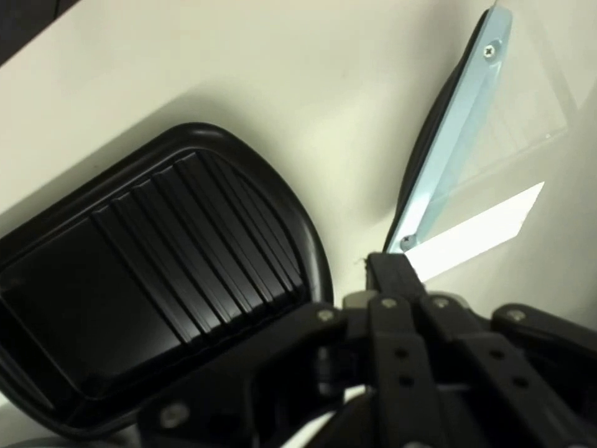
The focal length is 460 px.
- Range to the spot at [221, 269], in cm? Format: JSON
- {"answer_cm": 31.0}
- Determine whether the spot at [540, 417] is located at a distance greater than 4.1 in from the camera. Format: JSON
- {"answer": false}
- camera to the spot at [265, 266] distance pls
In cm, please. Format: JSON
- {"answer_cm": 30.4}
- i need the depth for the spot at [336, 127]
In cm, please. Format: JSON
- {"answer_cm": 27.3}
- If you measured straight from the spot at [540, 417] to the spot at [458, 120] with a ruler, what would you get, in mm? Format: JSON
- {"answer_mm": 167}
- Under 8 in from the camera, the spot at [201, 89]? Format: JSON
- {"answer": false}
